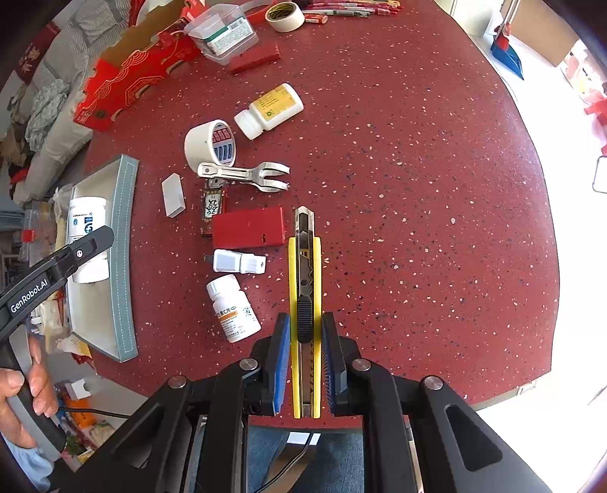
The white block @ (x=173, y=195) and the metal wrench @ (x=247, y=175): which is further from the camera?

The white block is deeper.

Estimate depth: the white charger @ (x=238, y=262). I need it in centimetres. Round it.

I'd estimate 19 centimetres.

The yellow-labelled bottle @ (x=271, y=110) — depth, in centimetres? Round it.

Depth: 18 centimetres.

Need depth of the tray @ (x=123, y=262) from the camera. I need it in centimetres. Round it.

Maybe 25 centimetres.

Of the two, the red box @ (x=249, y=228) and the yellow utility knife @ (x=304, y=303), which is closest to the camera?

Going with the yellow utility knife.

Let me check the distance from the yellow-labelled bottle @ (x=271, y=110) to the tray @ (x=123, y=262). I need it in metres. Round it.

The distance is about 0.26 metres.

